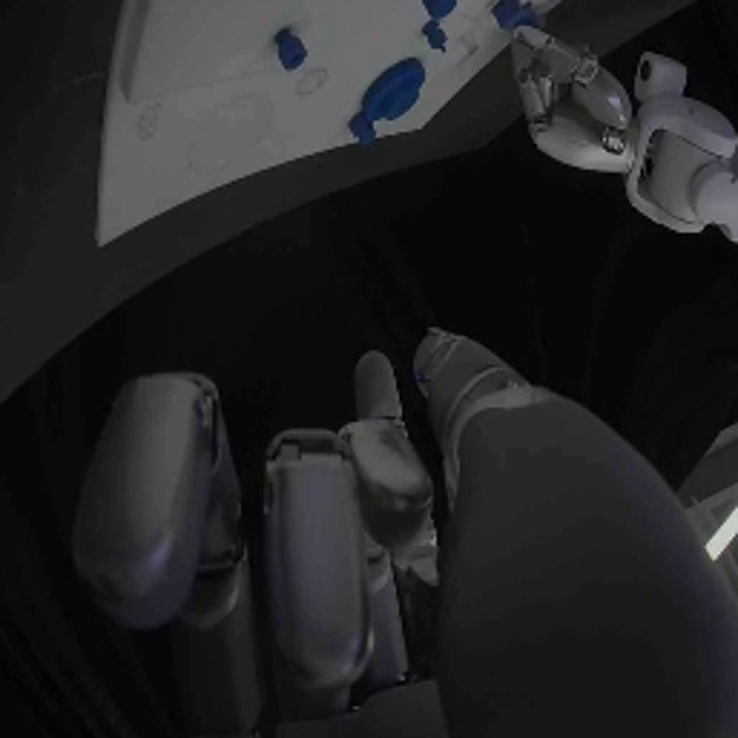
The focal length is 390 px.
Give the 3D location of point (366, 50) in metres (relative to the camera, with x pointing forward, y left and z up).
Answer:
(0.262, 0.012, 0.190)

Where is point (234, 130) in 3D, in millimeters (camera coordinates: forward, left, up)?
(252, 98, 131)

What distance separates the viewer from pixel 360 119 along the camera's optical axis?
0.345 m

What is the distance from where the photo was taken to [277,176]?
0.363 meters

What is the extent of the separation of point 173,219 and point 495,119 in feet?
1.985

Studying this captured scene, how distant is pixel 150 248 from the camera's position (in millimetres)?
302

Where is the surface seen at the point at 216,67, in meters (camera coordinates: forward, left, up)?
(0.167, 0.078, 0.116)

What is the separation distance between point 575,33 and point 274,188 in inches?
16.89

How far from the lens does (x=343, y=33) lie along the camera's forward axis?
0.742 ft

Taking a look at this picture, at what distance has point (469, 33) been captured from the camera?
1.006 feet

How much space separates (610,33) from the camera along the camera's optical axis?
46.6cm

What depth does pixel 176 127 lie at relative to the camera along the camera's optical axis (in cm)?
20.6

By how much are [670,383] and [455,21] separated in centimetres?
111.3

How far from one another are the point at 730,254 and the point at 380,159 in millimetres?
1051

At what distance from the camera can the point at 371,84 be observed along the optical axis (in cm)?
31.2

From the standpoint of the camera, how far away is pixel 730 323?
2.733 feet

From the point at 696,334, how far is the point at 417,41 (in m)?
1.103
